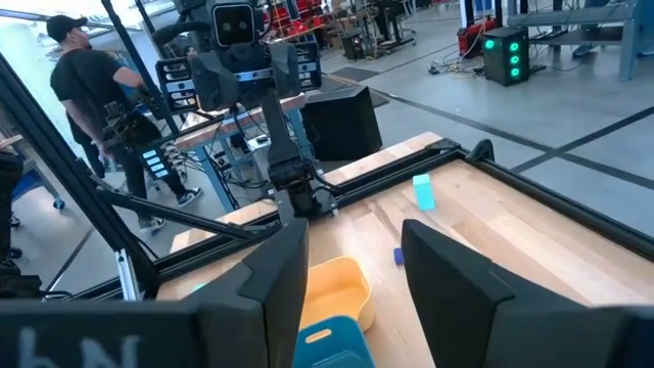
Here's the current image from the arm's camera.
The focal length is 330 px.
The remaining forward travel before the fingers are even with the orange tray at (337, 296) is 0.308 meters.
